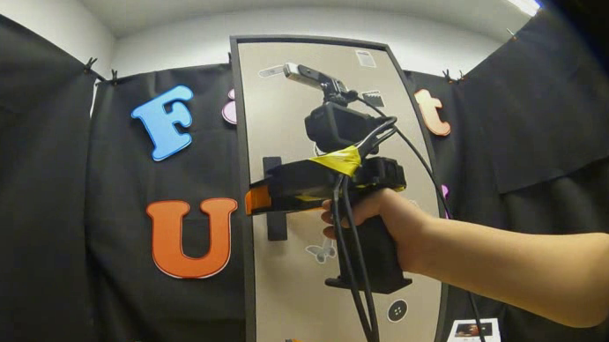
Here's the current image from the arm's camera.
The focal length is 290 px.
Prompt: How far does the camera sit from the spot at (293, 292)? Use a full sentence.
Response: The spot at (293, 292) appears at a camera distance of 40.9 cm.

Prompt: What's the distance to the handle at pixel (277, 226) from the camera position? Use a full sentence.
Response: The range from the camera to the handle at pixel (277, 226) is 43.1 cm.

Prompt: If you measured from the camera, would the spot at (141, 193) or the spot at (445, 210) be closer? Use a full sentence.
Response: For the spot at (141, 193) versus the spot at (445, 210), closer to the camera is the spot at (445, 210).

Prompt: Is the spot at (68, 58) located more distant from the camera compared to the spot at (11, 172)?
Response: yes

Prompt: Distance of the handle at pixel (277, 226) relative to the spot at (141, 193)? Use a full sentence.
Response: The distance of the spot at (141, 193) from the handle at pixel (277, 226) is about 64.3 cm.

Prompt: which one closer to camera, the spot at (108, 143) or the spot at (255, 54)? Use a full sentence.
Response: Between the spot at (108, 143) and the spot at (255, 54), the one more in the foreground is the spot at (255, 54).

